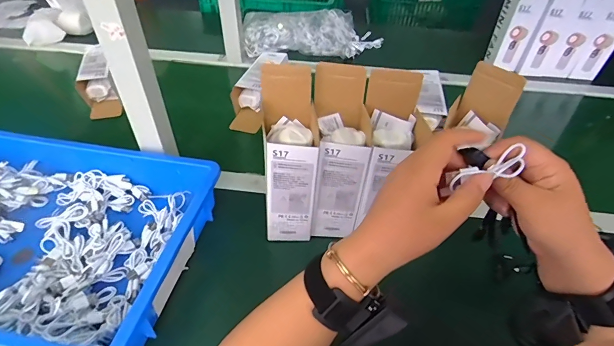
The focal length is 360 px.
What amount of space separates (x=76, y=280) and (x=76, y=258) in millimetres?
39

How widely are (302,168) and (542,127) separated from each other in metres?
0.902

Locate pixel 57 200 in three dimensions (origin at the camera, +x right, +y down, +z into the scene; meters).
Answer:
(-0.394, 0.044, 0.561)

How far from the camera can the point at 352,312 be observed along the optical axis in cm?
30.0

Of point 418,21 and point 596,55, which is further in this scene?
point 418,21

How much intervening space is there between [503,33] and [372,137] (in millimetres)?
710

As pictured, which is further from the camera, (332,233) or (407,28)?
(407,28)

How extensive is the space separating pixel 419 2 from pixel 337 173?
4.891 feet

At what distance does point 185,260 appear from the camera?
1.588ft

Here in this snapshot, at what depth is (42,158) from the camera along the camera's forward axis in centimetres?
58.7

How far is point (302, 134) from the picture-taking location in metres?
0.435

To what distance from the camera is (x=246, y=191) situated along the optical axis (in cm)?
59.8

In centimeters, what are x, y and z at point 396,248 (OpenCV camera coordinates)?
(7.1, 6.0, 28.3)

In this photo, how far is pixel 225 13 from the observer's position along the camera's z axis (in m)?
0.863

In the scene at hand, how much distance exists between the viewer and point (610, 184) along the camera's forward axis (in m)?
1.073

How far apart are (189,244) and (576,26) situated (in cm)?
96.9

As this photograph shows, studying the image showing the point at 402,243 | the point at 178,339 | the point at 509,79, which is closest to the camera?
the point at 402,243

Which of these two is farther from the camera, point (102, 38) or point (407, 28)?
point (407, 28)

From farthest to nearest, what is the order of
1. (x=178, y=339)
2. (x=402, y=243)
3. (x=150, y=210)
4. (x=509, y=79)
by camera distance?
(x=150, y=210), (x=178, y=339), (x=509, y=79), (x=402, y=243)

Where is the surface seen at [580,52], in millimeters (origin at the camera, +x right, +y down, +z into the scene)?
(674, -297, 875)

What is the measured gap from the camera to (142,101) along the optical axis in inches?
19.78

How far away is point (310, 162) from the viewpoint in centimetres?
42.3

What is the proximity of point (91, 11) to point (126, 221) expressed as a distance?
28.9 cm
